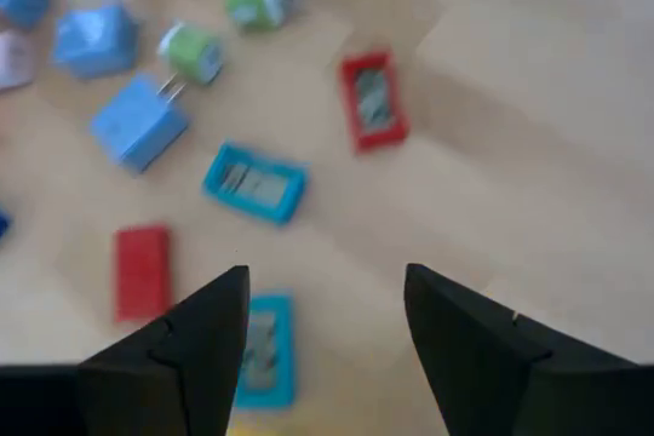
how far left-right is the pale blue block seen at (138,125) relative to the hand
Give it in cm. It comes to 12.0cm to the left.
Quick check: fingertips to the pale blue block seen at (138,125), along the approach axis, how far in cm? Looks like 18.4cm.
